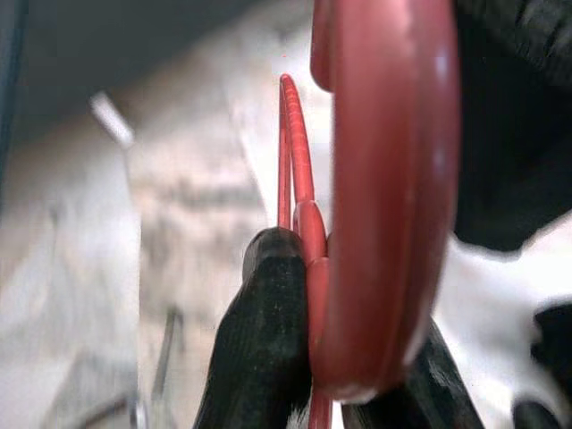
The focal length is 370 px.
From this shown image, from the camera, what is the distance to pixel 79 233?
0.86 meters

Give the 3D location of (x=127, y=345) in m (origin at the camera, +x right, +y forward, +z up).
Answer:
(-0.340, 0.745, -0.276)

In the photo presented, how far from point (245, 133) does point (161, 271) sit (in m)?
0.41

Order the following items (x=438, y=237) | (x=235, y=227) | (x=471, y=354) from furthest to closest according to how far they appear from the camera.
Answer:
1. (x=235, y=227)
2. (x=471, y=354)
3. (x=438, y=237)

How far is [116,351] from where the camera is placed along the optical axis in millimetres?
743

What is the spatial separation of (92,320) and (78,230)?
0.23 m

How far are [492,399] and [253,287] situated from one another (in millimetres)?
743

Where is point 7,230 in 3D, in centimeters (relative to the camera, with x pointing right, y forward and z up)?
(-70.4, 88.8, -4.3)

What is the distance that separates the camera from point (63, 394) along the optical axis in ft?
2.37

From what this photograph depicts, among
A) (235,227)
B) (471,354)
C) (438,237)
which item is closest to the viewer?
(438,237)

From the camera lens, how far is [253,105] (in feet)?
3.23

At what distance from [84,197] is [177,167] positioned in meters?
0.24

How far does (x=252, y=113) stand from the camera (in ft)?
3.19

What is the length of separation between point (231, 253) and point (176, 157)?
1.026 ft

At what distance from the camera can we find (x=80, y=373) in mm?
734

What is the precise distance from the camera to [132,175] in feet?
3.03

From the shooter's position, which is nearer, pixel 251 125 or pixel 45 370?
pixel 45 370

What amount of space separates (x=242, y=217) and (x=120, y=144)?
1.381 ft

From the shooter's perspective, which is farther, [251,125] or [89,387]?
[251,125]

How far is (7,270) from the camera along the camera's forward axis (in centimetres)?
84.6

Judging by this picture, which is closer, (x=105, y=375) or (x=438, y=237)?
(x=438, y=237)

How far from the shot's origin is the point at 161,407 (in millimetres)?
683

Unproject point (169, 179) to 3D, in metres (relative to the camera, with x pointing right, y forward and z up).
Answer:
(-0.306, 0.907, 0.085)
